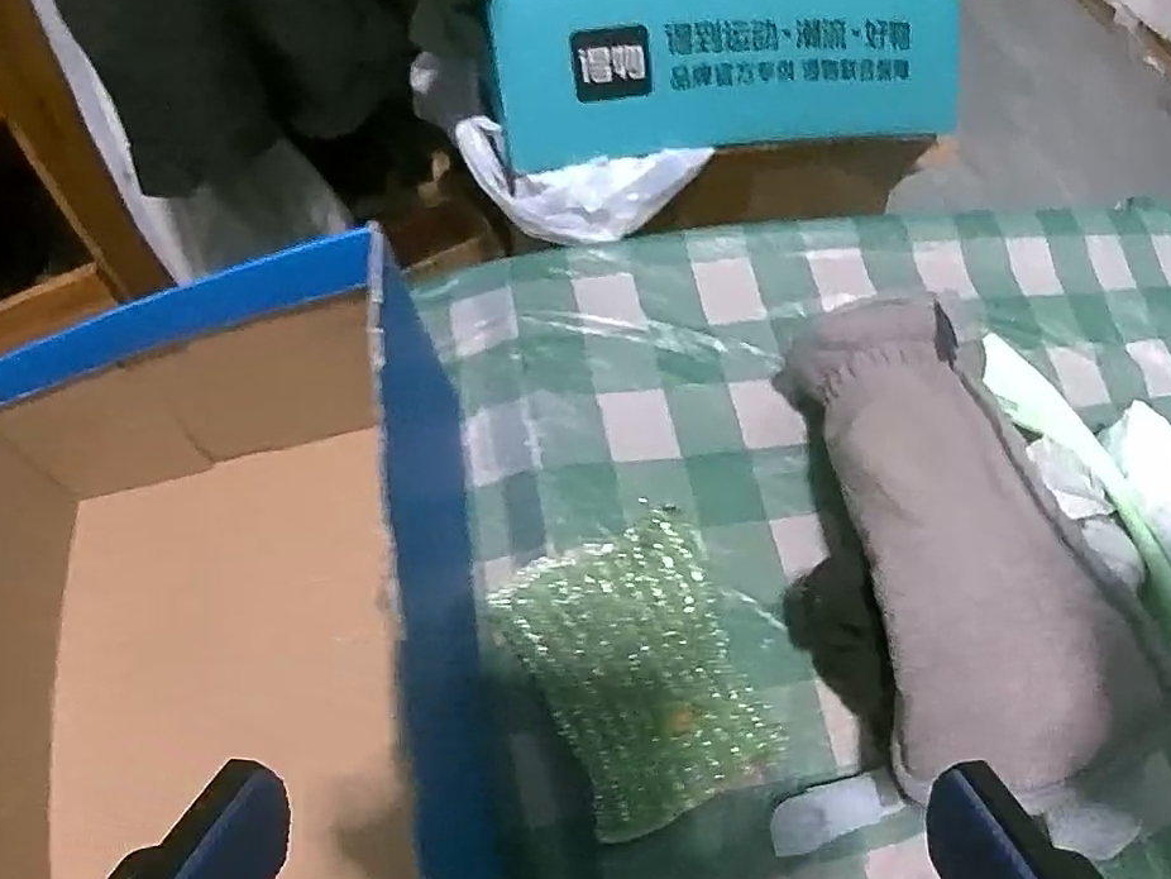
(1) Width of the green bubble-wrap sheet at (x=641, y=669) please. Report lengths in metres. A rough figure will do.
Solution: 0.07 m
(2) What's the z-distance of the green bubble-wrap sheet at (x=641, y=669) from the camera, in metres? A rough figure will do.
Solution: 0.27 m
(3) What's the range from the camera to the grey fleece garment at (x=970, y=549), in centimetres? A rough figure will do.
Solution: 24 cm
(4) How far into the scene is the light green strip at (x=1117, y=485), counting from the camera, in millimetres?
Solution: 271 mm
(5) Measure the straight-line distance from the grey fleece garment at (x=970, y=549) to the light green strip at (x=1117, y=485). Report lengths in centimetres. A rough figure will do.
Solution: 10 cm
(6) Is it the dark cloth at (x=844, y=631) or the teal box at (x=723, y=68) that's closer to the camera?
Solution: the dark cloth
